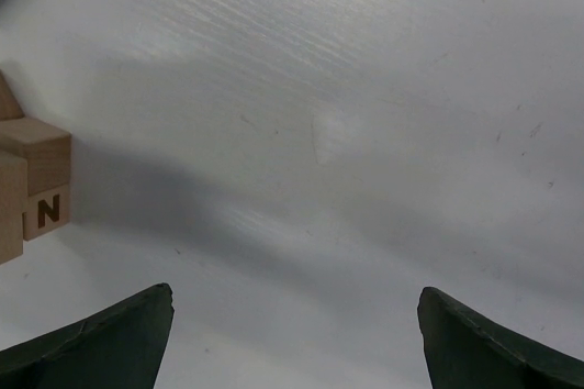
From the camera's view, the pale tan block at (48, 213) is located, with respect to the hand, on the left.
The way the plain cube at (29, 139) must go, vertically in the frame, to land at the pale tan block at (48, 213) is down.
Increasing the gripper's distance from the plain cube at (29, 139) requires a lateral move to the right.
